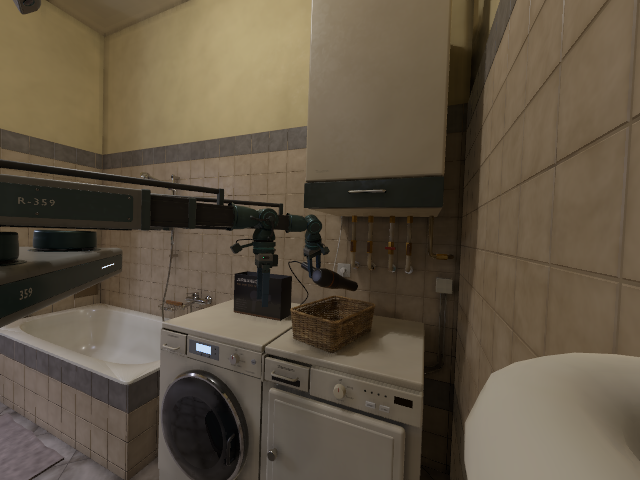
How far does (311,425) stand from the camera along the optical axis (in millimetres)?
896

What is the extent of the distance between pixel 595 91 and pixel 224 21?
2.482 m

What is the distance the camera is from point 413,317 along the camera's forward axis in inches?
57.35

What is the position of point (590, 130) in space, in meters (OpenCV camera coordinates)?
(0.318, -0.129, 0.301)

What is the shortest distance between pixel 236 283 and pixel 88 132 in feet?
7.890

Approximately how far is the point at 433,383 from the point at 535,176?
134.8 cm

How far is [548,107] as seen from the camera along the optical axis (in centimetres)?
41.2

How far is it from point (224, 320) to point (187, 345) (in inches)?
7.40

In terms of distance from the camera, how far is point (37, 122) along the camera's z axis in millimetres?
2133

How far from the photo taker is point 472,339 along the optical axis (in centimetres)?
94.1

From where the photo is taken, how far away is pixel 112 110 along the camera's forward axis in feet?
8.222

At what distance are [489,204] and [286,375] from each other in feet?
2.959

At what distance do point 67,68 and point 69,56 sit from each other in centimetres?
11.5

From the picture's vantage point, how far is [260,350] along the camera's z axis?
101.8 cm

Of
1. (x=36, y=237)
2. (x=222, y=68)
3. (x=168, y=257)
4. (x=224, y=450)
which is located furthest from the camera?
(x=168, y=257)

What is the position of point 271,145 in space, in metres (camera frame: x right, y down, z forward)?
(-0.342, -0.666, 1.807)

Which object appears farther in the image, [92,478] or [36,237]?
[92,478]

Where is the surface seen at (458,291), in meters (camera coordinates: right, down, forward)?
(0.740, 0.275, 1.370)

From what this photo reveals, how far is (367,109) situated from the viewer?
3.432 feet

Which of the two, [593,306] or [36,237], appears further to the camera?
[36,237]

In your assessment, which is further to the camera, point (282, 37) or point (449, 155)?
point (282, 37)

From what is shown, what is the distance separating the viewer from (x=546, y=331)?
38.8 centimetres

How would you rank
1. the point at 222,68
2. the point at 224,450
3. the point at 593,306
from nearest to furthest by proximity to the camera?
the point at 593,306, the point at 224,450, the point at 222,68
